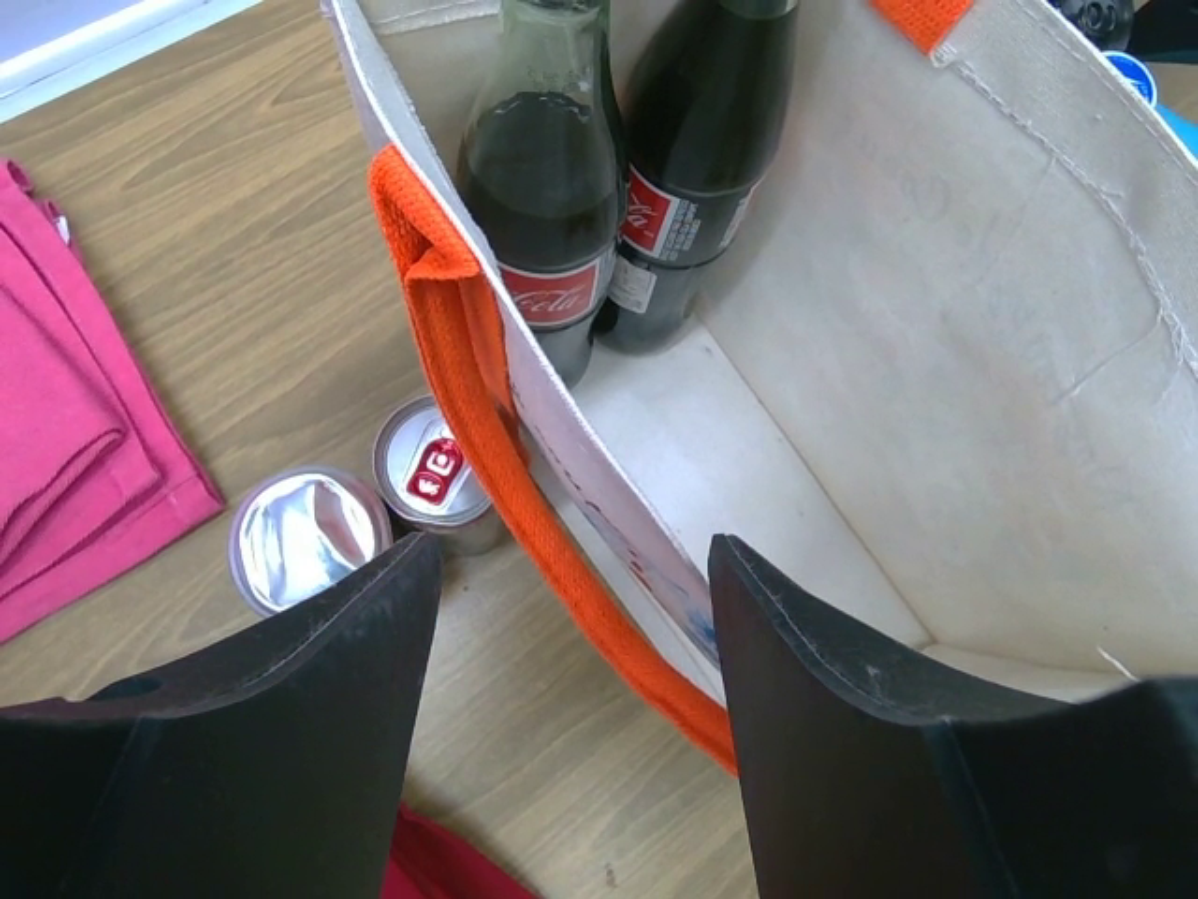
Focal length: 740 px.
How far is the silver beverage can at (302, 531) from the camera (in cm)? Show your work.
Physical span: about 5.4 cm
Opposite edges: (231, 567), (377, 494)
Span in pixels = sqrt((377 - 231)^2 + (567 - 494)^2) = 163 px
Distance = focal length * physical span / span in pixels = 740 * 5.4 / 163 = 24.5 cm
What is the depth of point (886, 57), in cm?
23.0
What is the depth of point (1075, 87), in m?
0.200
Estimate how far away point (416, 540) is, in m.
0.139
